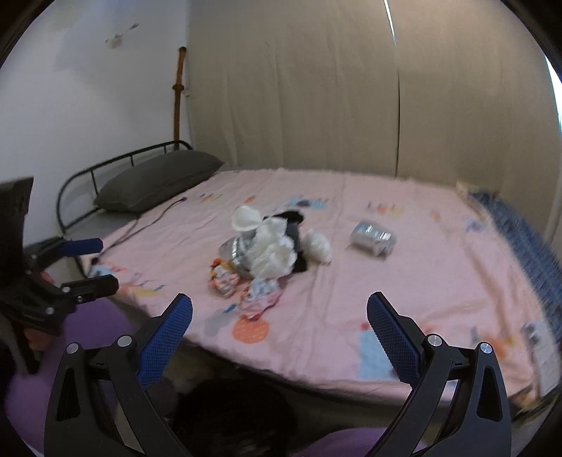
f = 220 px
Measure point (298, 54) to point (243, 409), straight line.
a) 589mm
b) 6021mm
c) 1278mm
d) 2774mm

c) 1278mm

closer one? point (278, 139) / point (347, 371)
a) point (347, 371)
b) point (278, 139)

a) point (347, 371)

Can you estimate how far point (351, 169) is from point (278, 139)?
a) 188mm
b) 401mm

b) 401mm

